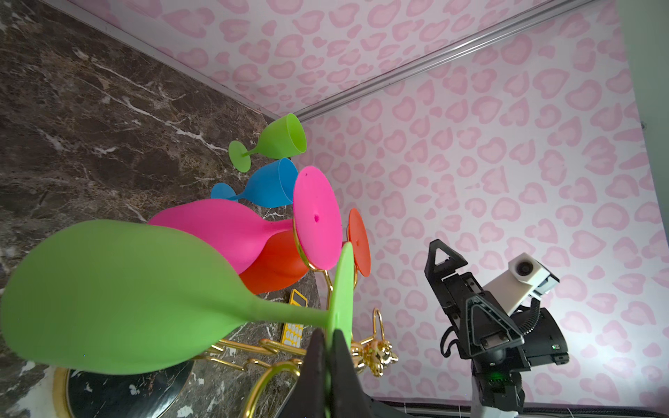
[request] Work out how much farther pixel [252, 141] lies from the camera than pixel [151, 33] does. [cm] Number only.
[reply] 22.1
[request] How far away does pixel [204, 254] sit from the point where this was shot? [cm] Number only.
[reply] 13.3
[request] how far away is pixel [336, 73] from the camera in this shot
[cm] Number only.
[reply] 67.8
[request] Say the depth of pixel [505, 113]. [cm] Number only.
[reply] 67.3
